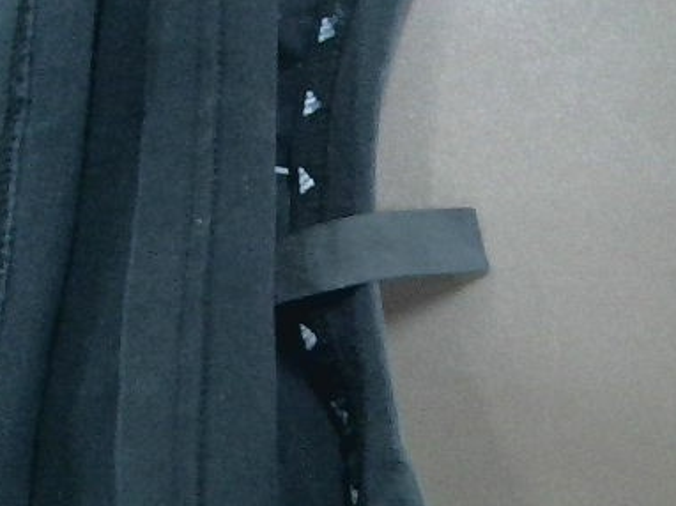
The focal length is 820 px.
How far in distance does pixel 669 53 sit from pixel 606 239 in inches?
2.01

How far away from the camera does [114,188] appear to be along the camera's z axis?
0.168 meters

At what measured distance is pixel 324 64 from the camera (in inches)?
8.14

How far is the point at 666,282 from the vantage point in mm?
199

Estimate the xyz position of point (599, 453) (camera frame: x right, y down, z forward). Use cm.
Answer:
(6.1, 4.7, 19.1)

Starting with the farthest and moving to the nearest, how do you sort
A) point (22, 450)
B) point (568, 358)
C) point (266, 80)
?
point (568, 358) > point (266, 80) > point (22, 450)

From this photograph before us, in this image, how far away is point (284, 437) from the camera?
0.589 ft

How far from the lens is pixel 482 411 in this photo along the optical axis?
0.194 metres

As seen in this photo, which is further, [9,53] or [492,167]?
[492,167]

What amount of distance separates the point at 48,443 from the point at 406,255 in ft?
0.292

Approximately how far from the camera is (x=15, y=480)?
15.4cm

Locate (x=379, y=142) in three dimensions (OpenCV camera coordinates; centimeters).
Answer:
(1.1, -2.8, 21.0)

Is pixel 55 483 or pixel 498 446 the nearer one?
pixel 55 483

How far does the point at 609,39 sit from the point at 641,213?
46 mm

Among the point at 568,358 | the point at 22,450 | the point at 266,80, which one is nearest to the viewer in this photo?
the point at 22,450

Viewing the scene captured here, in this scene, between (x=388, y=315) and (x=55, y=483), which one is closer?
(x=55, y=483)

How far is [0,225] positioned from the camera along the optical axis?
0.158 metres

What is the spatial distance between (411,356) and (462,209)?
0.126 ft

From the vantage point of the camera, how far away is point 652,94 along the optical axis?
0.208 metres

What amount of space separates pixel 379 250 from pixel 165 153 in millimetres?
55

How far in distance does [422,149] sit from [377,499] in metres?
0.088

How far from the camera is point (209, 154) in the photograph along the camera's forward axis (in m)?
0.166

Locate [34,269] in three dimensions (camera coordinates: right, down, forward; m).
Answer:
(-0.059, 0.003, 0.159)
